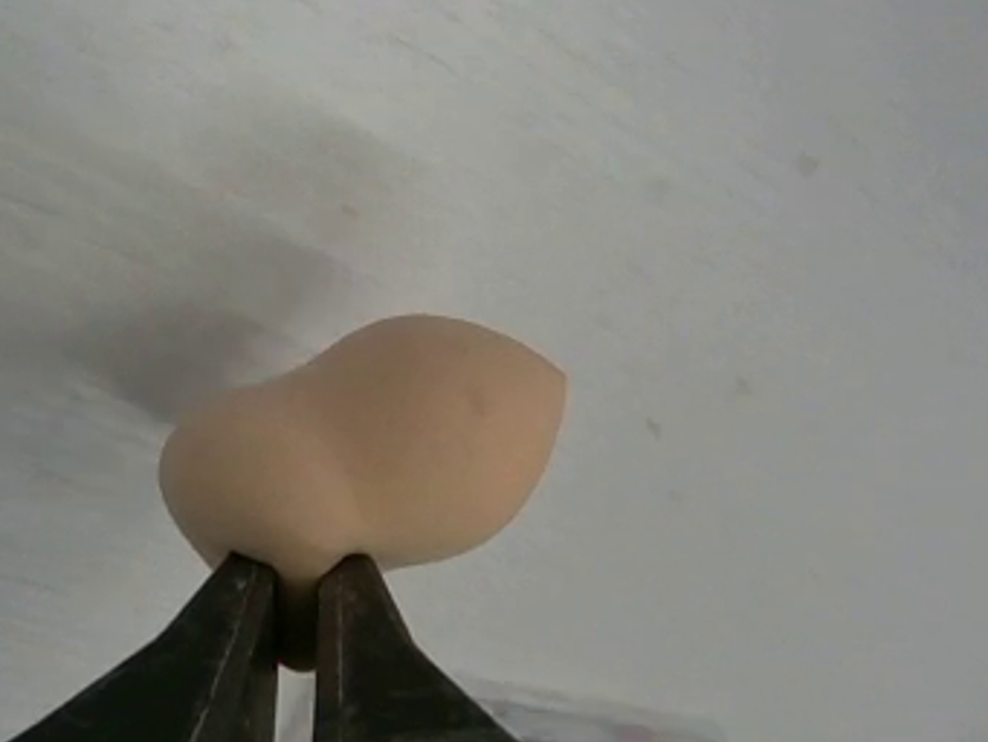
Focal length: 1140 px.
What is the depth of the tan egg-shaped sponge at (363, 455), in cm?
15.2
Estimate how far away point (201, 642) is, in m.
0.11
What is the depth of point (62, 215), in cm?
16.4
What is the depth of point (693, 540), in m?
0.24
